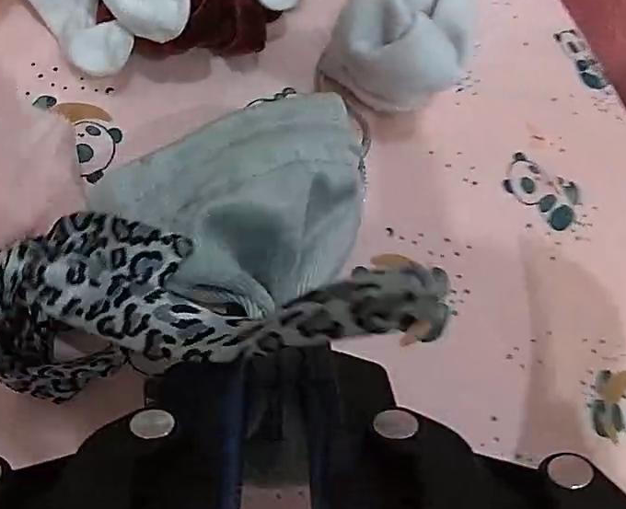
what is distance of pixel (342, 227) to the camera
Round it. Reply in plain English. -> The depth of pixel (342, 227) is 13 centimetres.
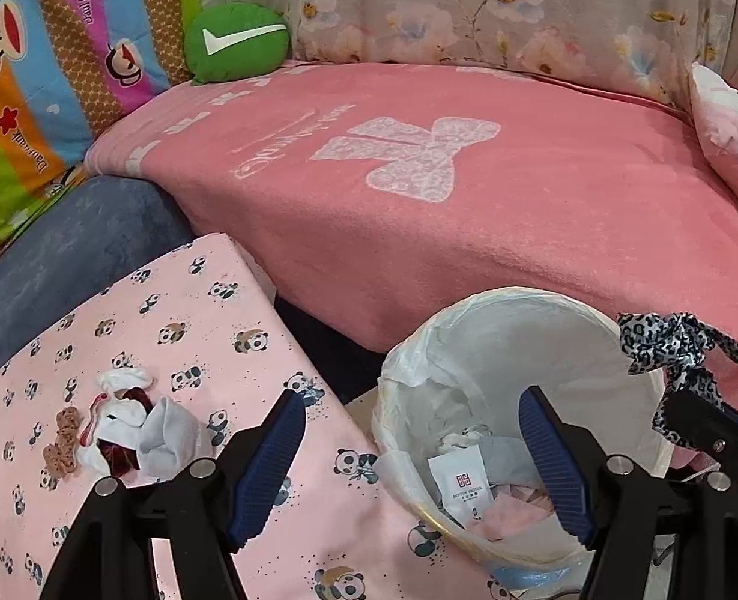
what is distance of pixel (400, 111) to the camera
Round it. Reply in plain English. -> The depth of pixel (400, 111) is 58 centimetres.
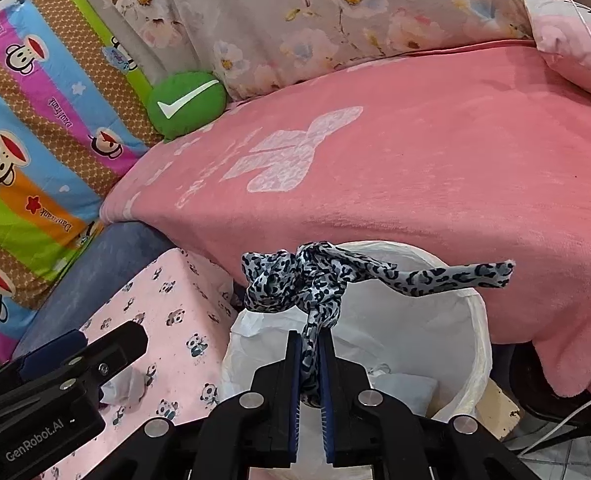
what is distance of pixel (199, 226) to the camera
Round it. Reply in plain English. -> The depth of pixel (199, 226) is 56 centimetres.
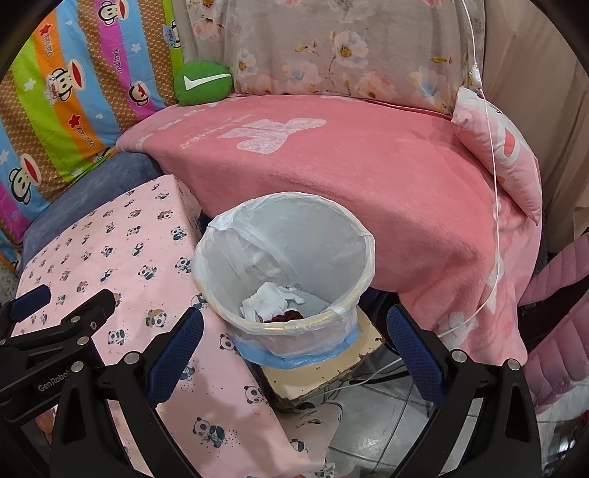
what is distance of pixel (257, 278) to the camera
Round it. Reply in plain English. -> The depth of pixel (257, 278) is 46 centimetres.
